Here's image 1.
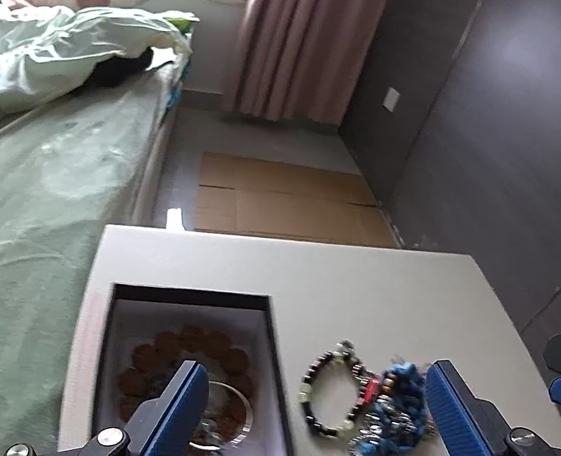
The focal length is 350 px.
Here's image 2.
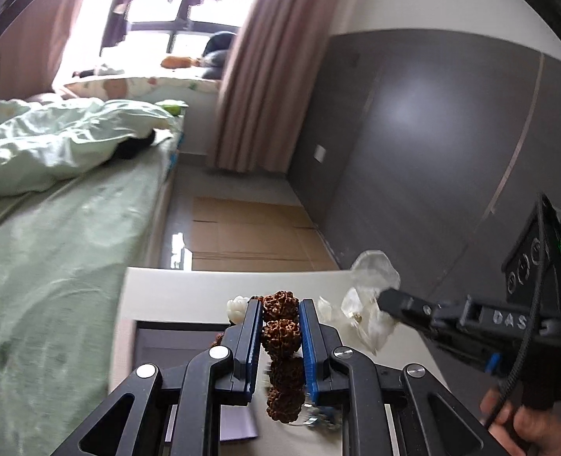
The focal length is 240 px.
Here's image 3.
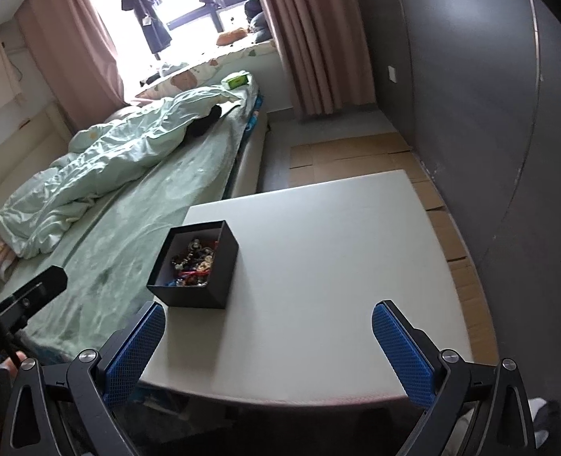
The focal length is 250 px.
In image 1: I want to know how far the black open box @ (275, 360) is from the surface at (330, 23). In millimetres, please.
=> The distance is about 1558 mm.
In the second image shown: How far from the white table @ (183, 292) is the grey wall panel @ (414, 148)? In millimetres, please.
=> 839 mm or so.
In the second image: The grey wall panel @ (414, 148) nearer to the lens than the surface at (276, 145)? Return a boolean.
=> True
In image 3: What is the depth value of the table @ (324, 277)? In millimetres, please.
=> Its depth is about 313 mm.
